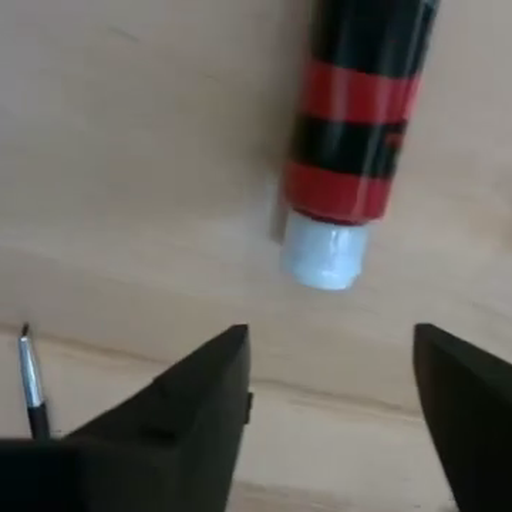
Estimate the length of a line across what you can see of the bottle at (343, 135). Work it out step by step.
Actual size ~ 3.1 cm
Opposite edges: (296, 124), (398, 149)
Size in pixels = sqrt((398 - 296)**2 + (149 - 124)**2) = 105 px
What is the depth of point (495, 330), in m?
0.201
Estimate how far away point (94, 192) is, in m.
0.155
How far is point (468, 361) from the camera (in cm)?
8.3
